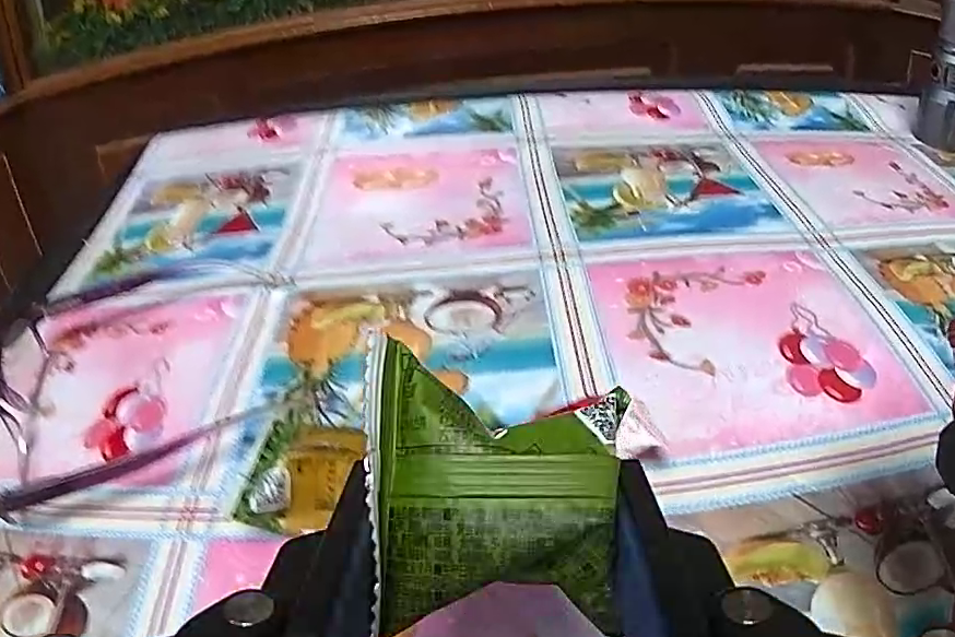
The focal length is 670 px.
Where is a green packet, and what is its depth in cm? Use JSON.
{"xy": [467, 506], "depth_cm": 10.4}
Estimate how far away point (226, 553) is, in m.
0.199
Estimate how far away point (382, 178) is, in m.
0.423
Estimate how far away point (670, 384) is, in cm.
25.5
